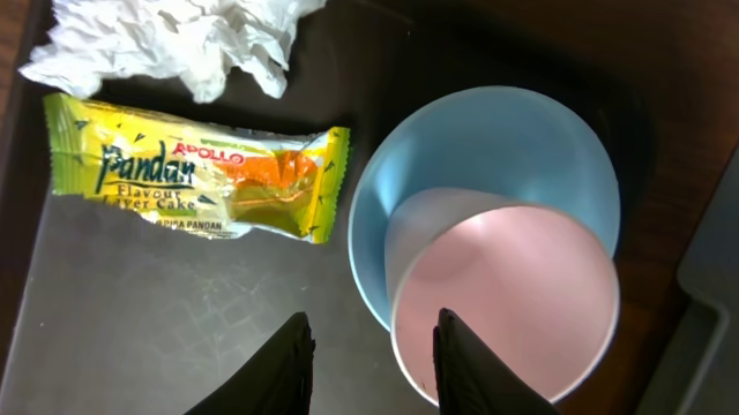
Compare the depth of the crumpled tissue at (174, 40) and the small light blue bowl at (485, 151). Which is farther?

the small light blue bowl

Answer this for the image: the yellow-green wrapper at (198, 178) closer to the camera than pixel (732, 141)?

yes

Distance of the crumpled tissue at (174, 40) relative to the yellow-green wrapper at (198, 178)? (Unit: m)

0.061 m

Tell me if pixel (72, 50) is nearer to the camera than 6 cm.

no

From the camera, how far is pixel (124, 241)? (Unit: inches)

7.5 in

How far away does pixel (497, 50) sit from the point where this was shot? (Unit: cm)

19.6 cm

